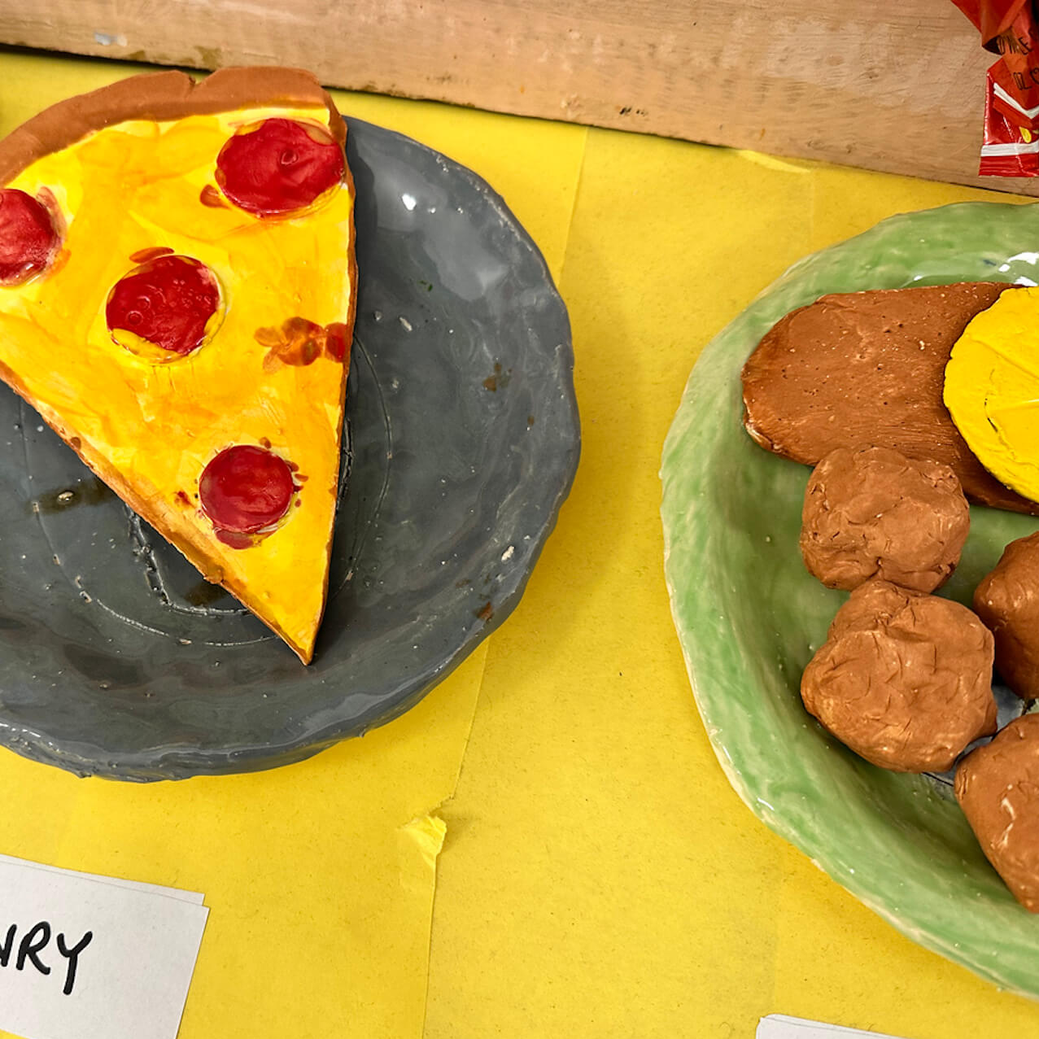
* **estimated 3D distance, the white name card at (x=28, y=948) to the gray ceramic plate at (x=133, y=607):** 9.5 cm.
* **estimated 3D distance, the ceramic pizza slice sculpture at (x=176, y=309) to the brown clay ball at (x=902, y=678):** 20.8 cm.
* **width of the ceramic pizza slice sculpture:** 10.4 cm.
* **the brown clay ball at (x=902, y=678) distance from viewpoint:** 30.0 cm.
* **width (the brown clay ball at (x=902, y=678)):** 4.4 cm.
* **camera depth of the ceramic pizza slice sculpture:** 35.6 cm.
